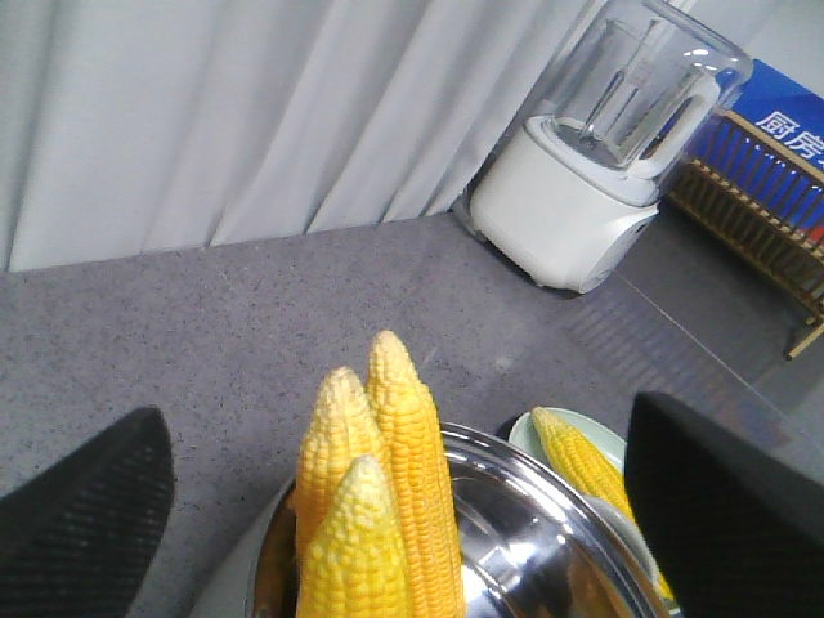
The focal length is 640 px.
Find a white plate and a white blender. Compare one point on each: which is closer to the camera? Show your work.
White plate: pixel (576, 419), depth ≈ 64.6 cm
White blender: pixel (568, 196), depth ≈ 80.3 cm
Depths: 64.6 < 80.3
Closer: white plate
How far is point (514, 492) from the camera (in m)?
0.39
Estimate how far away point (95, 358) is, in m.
0.47
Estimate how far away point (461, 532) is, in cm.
40.3
